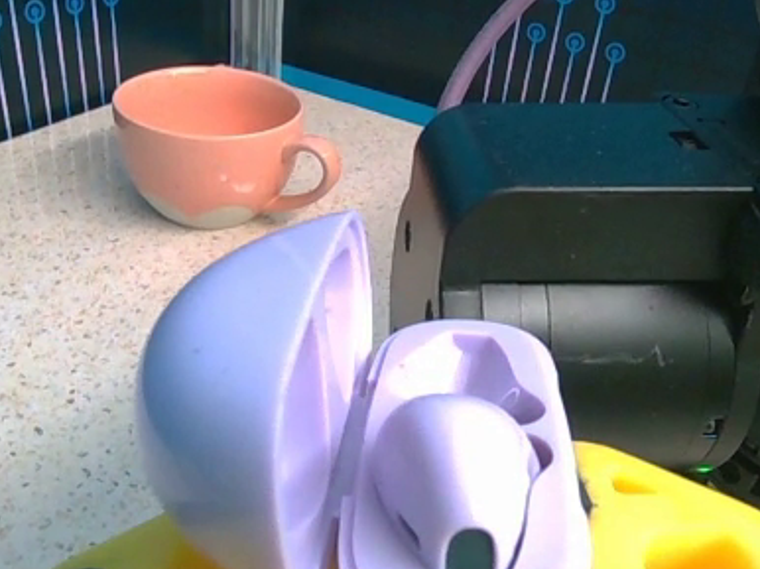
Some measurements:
The width of the lilac earbud is 0.5 in.
From the image, the width of the salmon-pink ceramic cup is estimated at 4.3 in.
The lilac charging case has a depth from the camera of 2.1 in.
